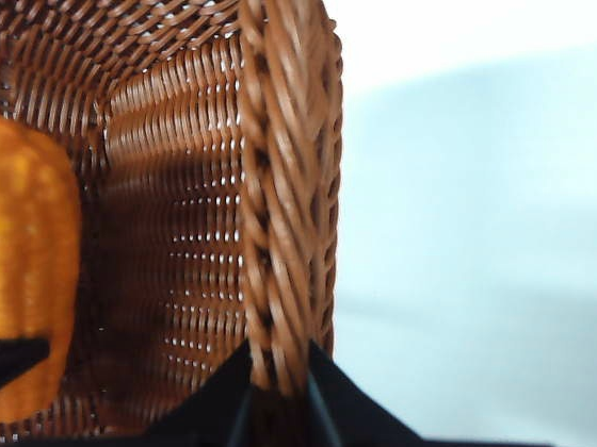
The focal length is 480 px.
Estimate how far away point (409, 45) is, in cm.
38.0
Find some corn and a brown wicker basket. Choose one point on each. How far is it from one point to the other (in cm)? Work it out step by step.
Corn: pixel (5, 204), depth ≈ 16.8 cm
Brown wicker basket: pixel (192, 111), depth ≈ 20.9 cm
Gap in the image plane ≈ 7.3 cm
Depth gap = 20.9 − 16.8 = 4.1 cm
Distance = √(gap in the image plane² + depth gap²) = √(7.3² + 4.1²) = 8.4 cm
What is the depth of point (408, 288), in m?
0.32
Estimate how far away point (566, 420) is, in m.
0.25
